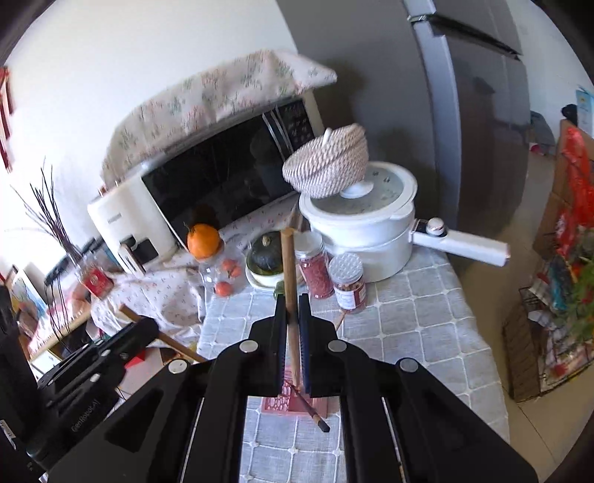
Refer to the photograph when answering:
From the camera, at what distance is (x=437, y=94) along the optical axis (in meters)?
0.319

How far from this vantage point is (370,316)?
41.5 centimetres

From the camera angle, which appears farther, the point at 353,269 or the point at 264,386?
the point at 353,269

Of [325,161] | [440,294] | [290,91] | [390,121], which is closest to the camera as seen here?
[325,161]

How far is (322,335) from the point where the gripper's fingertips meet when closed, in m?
0.042

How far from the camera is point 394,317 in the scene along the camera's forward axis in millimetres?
395

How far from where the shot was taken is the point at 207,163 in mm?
500

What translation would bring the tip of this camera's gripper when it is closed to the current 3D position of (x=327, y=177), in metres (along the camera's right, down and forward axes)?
(0.058, -0.152, 0.246)

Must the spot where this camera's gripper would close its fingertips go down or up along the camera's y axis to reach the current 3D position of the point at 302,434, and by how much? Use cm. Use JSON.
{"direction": "down", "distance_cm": 27.4}

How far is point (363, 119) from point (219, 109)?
0.425 metres

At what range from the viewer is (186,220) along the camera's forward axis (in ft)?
1.814

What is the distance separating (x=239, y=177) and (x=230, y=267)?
9.73 inches

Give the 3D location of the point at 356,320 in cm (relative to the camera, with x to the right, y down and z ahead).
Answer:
(12.5, 14.6, 42.2)

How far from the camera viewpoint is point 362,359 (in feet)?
0.239

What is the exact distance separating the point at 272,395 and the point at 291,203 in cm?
62.6

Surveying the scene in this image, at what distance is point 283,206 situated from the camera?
661 mm

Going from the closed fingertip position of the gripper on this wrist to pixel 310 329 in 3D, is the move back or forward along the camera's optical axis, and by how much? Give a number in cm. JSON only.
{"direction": "back", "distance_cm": 3.7}

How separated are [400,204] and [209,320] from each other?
1.660 feet

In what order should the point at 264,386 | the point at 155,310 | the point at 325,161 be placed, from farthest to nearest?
the point at 155,310
the point at 325,161
the point at 264,386

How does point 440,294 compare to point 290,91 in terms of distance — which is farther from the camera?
point 290,91

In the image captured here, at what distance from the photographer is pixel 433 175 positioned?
1.535 ft

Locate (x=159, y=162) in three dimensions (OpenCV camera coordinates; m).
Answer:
(-0.314, -0.197, 0.447)

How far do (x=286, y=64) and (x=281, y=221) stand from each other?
44.8cm

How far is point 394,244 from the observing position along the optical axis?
394 mm

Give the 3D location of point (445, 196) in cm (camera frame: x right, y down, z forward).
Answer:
(37.5, -12.1, 46.3)

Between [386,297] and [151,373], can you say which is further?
[151,373]

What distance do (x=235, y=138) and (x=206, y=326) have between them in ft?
1.537
